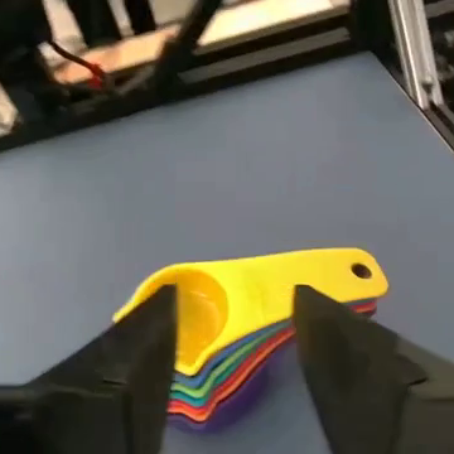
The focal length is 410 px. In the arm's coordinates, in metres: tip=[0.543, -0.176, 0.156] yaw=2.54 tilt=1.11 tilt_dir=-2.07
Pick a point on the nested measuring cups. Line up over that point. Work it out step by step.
Nested measuring cups: pixel (232, 320)
Going straight down, the gripper lands at: (276, 453)
Error right in the image ≈ -0.010 m
Error up in the image ≈ 0.038 m
Image right, in the arm's axes = (cos(yaw), sin(yaw)) = (cos(2.54), sin(2.54)) = (-0.824, 0.566)
Image up, in the arm's axes = (-sin(yaw), cos(yaw)) = (-0.566, -0.824)
Move = error right × image right + error up × image up = -0.010 × (-0.824, 0.566) + 0.038 × (-0.566, -0.824) = (-0.013, -0.037) m
Target = tip + move = (0.543, -0.176) + (-0.013, -0.037) = (0.530, -0.213) m
Length of the move = √((-0.013)² + (-0.037)²) = 0.039 m
Lined up before the move (within 0.02 m)? 0.039 ≥ 0.02, so no
